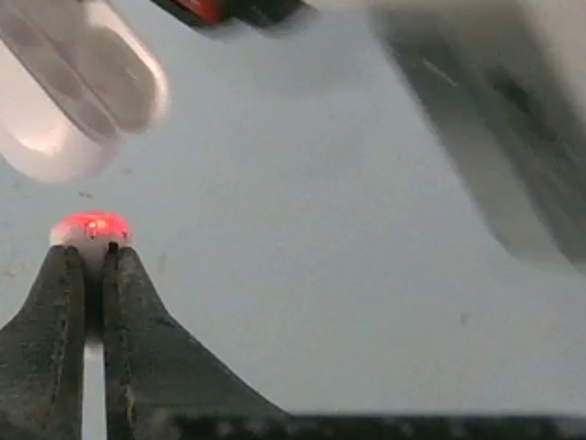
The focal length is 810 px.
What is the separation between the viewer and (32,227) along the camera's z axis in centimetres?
28.4

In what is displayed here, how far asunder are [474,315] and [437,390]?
30mm

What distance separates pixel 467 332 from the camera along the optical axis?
30.8cm

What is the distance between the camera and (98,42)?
21.2 cm

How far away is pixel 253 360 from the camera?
294 millimetres

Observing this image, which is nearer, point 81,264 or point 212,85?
point 81,264

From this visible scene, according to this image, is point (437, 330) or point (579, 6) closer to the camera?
point (579, 6)

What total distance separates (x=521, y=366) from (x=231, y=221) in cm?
11.2

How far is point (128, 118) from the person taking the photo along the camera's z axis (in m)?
0.21

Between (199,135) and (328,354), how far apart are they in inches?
3.57

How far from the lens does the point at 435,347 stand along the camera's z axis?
1.003 ft

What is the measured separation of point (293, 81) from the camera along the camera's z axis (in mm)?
305

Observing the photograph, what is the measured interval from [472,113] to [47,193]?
0.22 meters

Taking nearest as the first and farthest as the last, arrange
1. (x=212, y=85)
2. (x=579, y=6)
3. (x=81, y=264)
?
(x=579, y=6)
(x=81, y=264)
(x=212, y=85)

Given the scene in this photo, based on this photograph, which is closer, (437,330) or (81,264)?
(81,264)

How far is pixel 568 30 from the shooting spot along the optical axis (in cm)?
8.0

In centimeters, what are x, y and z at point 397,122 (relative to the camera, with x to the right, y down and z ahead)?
(3.6, -3.6, 31.1)

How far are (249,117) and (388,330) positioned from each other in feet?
0.30

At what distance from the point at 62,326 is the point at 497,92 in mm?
57

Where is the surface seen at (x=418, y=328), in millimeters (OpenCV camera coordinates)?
(42, 38, 305)

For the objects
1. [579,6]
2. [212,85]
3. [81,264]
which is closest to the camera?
[579,6]

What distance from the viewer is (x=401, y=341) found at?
304 mm

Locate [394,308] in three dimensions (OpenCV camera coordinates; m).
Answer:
(0.033, 0.031, 0.304)
